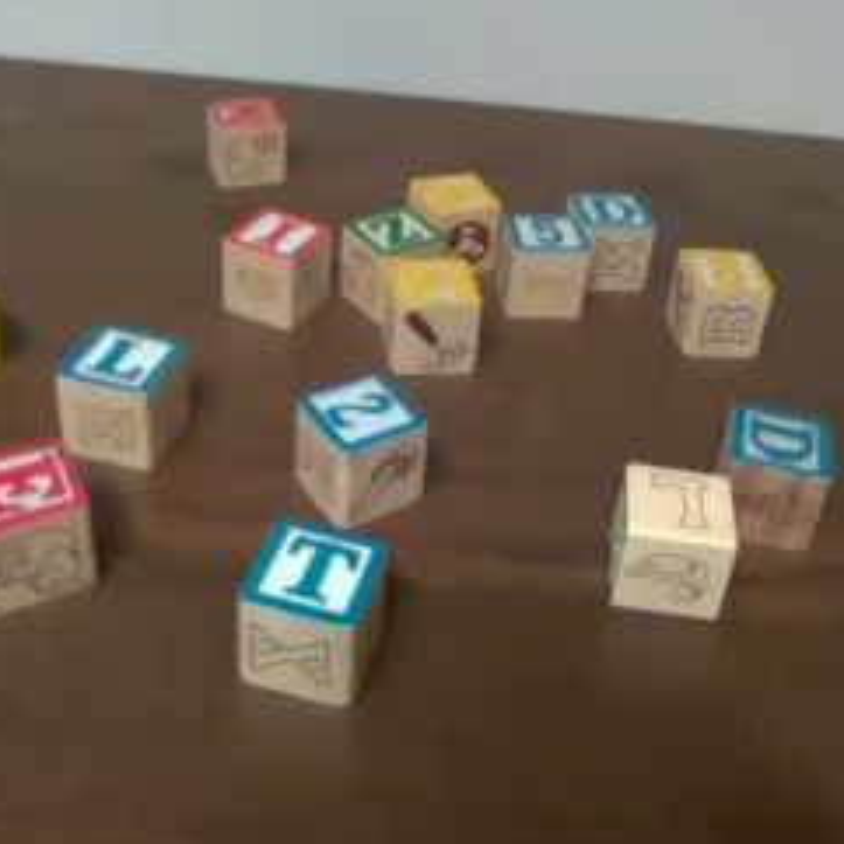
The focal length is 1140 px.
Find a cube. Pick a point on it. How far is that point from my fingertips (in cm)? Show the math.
Where the fingertips would meet: at (469, 695), depth: about 9.5 cm
Cube: at (309, 614), depth: about 27.2 cm
Forward = object depth - fingertip depth = 27.2 - 9.5 = 17.7 cm
Right of the fingertips: about -3.9 cm
Down from the fingertips: about 4.6 cm
Distance = sqrt(forward^2 + right^2 + down^2) = sqrt(17.7^2 + (-3.9)^2 + 4.6^2) = 18.7 cm
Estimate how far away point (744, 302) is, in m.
0.425
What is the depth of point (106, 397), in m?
0.339
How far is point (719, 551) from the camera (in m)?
0.307
